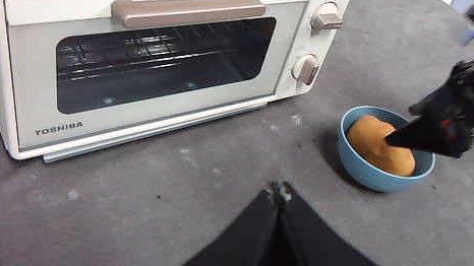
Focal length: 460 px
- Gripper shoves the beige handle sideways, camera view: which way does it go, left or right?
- Left
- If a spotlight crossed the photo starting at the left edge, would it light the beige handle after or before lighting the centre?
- Before
